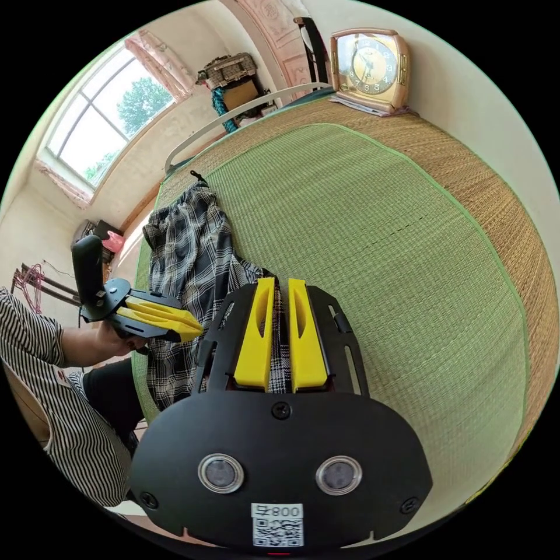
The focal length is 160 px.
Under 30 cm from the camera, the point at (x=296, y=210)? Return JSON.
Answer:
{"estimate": true}
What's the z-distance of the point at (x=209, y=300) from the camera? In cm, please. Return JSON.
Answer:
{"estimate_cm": 22.6}
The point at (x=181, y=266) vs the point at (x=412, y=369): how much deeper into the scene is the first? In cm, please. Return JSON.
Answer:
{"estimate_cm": 13.6}
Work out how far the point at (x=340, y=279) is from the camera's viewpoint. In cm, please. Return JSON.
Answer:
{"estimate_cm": 18.3}
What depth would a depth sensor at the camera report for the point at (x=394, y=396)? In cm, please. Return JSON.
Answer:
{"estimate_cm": 12.3}
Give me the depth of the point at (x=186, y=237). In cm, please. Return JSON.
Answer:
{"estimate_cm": 28.0}
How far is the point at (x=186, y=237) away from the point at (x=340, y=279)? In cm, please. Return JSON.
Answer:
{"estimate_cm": 28.5}
